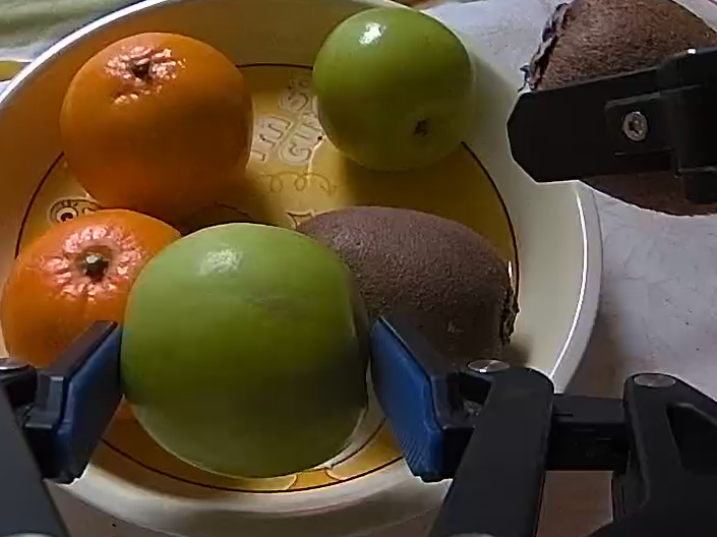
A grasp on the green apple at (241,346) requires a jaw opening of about 4 cm.
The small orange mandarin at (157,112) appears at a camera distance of 22 cm.
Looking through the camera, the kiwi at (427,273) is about 19 cm away.
